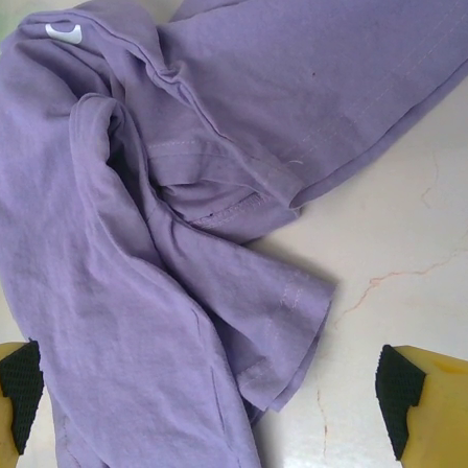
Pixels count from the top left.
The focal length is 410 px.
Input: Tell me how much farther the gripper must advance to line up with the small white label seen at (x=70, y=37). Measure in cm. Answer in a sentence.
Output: The gripper's remaining advance to be level with the small white label seen at (x=70, y=37) is 21.0 cm.
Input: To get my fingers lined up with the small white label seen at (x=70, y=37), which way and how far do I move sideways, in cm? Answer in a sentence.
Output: Measured sideways from the fingers, the position of the small white label seen at (x=70, y=37) is 8.7 cm left.
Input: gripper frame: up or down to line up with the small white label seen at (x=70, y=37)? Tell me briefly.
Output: It's up in the gripper's frame.
